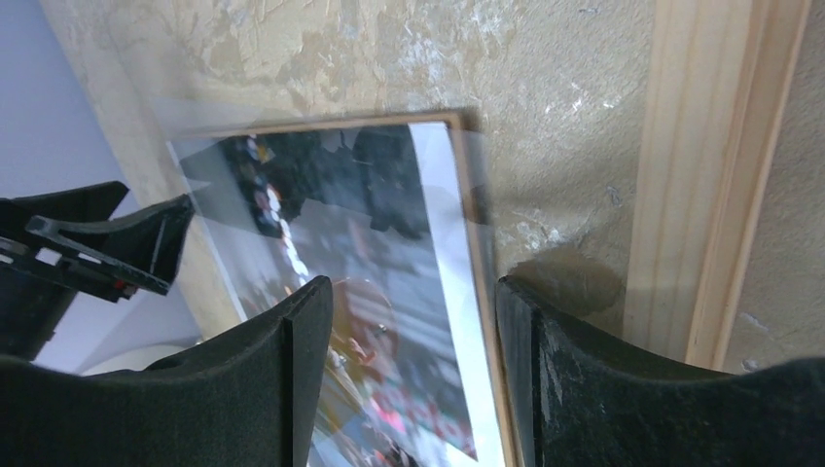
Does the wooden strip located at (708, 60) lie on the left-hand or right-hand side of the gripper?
right
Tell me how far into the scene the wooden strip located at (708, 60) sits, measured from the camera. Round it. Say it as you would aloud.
eight centimetres
